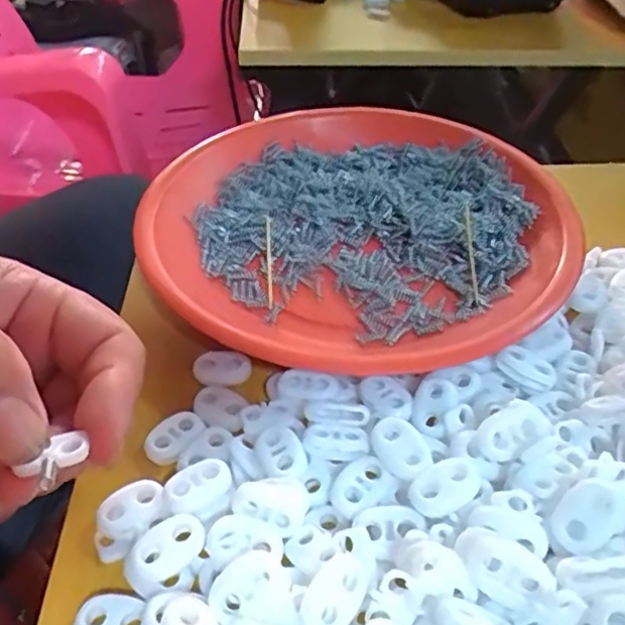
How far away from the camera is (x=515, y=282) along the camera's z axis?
0.265 m

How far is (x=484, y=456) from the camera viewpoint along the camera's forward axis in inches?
7.66

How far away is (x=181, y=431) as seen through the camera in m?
0.217

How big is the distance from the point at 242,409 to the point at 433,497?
0.074 meters

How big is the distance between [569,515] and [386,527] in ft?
0.169

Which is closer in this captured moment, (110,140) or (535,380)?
(535,380)

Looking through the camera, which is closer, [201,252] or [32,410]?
[32,410]

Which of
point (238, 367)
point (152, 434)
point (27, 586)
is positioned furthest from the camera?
point (27, 586)

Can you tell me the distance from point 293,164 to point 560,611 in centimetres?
24.8

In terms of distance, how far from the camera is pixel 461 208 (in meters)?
0.300

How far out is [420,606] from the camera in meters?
0.163

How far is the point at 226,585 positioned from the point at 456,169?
0.233m

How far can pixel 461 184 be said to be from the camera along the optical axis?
312 millimetres

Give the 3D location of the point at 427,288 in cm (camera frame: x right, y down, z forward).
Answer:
(5.1, -1.0, 27.3)

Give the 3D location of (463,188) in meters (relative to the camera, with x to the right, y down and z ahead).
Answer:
(0.076, -0.062, 0.311)

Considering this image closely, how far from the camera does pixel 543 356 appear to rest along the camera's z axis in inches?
8.93

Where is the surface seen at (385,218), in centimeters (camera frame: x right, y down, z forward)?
(3.6, -4.6, 30.2)

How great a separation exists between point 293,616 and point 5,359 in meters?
0.102

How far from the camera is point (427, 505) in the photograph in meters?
0.183

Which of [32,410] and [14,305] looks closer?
[32,410]

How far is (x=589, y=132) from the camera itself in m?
0.683

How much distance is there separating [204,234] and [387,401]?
5.12 inches

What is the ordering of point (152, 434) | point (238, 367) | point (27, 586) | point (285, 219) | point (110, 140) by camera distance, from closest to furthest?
point (152, 434)
point (238, 367)
point (285, 219)
point (27, 586)
point (110, 140)
